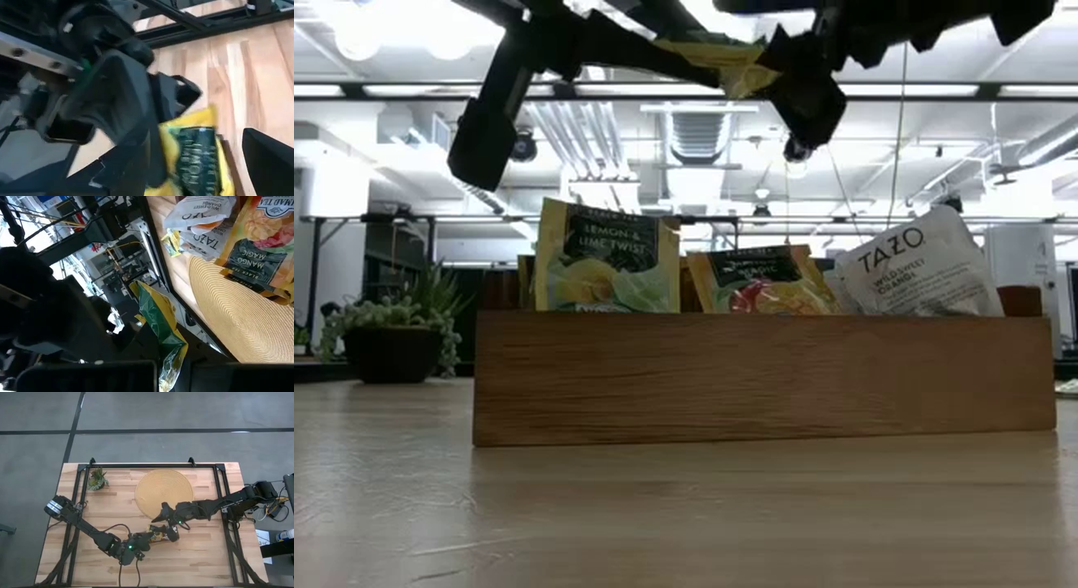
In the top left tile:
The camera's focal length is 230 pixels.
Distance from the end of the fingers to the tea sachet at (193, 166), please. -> Distance from the claw tips to the tea sachet at (193, 166) is estimated at 16 millimeters.
